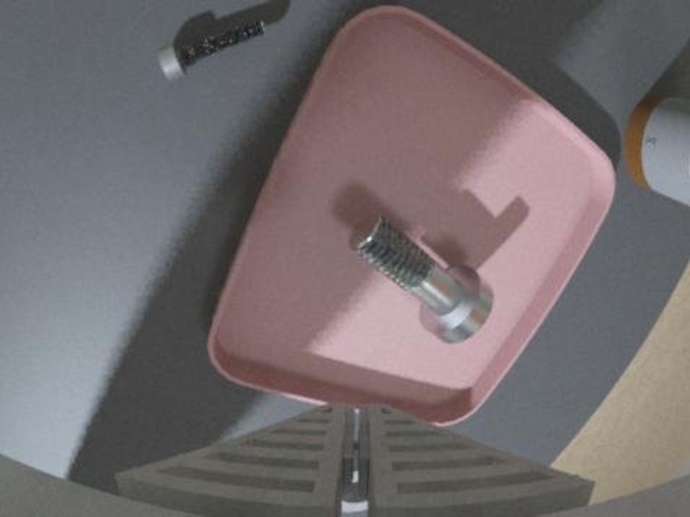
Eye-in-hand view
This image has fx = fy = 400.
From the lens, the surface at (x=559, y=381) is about 0.269 metres away.
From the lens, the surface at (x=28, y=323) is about 0.174 metres away.
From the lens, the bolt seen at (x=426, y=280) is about 0.169 metres away.
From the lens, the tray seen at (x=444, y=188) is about 0.184 metres away.
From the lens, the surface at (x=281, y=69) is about 0.152 metres away.
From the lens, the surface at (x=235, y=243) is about 0.180 metres away.
